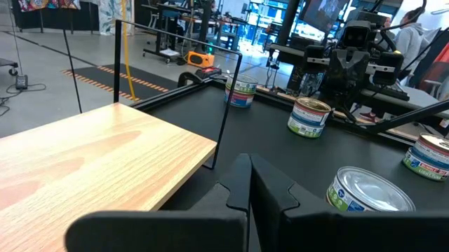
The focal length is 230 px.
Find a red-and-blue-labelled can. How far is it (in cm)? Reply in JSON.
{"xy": [311, 112], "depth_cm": 52.2}
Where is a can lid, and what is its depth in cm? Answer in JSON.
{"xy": [372, 189], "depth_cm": 26.6}
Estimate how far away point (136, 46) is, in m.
4.652
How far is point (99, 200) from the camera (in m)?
0.202
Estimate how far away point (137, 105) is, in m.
0.469
